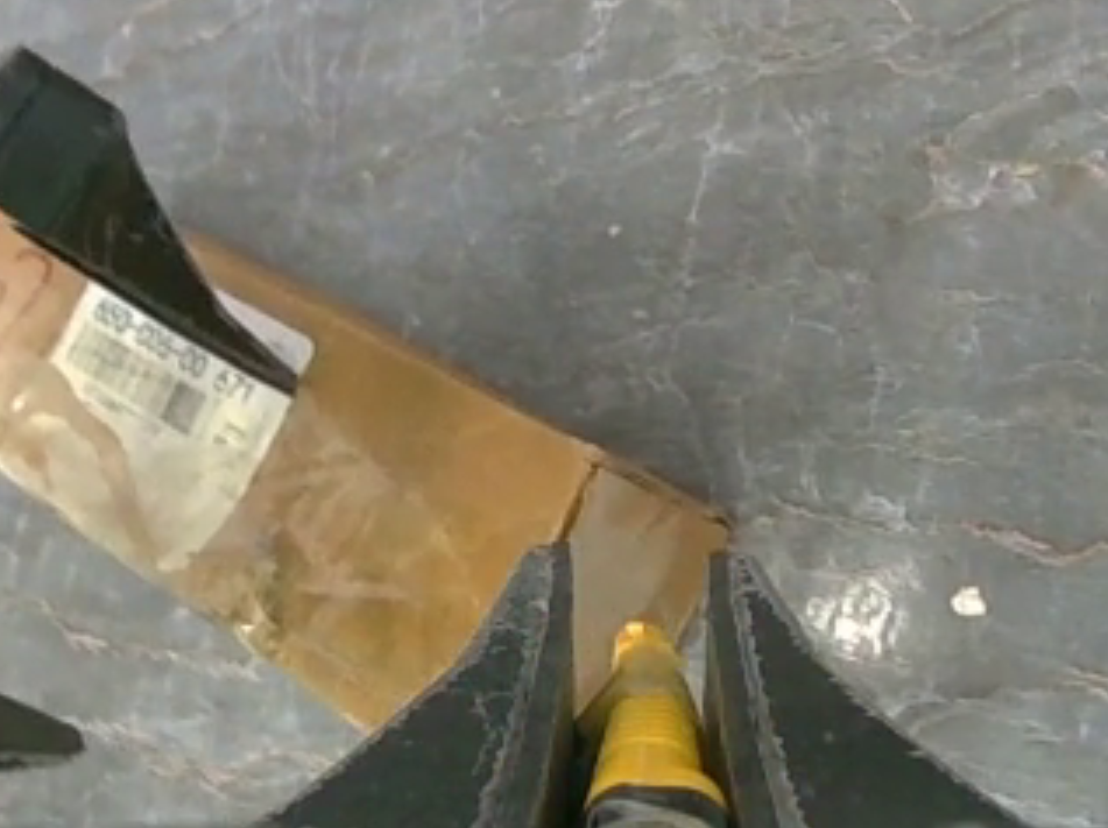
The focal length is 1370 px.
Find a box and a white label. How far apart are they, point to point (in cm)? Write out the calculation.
Box: pixel (344, 518), depth ≈ 28.9 cm
White label: pixel (197, 420), depth ≈ 31.4 cm
Gap in the image plane ≈ 4.5 cm
Depth gap = 31.4 − 28.9 = 2.5 cm
Distance = √(gap in the image plane² + depth gap²) = √(4.5² + 2.5²) = 5.1 cm
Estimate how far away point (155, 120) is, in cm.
45.4
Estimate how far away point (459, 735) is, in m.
0.094
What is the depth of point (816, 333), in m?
0.333
